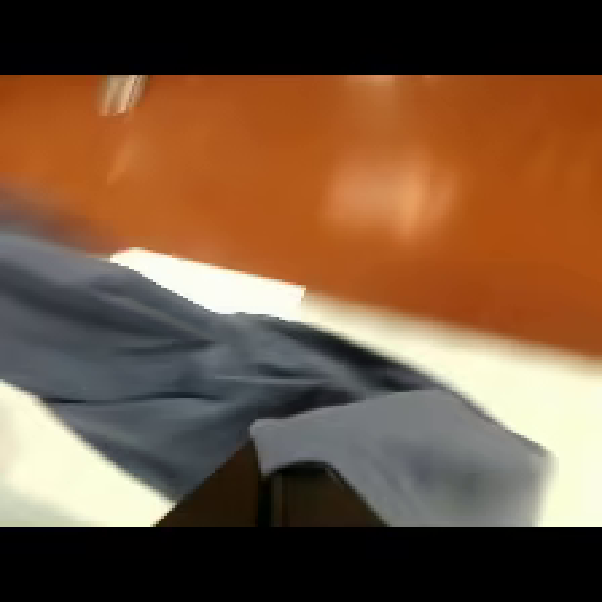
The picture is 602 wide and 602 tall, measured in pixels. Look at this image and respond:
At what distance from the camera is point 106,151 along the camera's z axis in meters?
0.746

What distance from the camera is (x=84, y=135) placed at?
75.2 centimetres

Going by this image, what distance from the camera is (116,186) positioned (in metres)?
0.738

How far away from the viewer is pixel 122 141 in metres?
0.744

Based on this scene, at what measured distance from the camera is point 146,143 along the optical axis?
73.9cm

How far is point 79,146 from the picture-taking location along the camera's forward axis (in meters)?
0.752

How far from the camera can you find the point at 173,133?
2.403ft

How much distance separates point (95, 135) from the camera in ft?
2.461
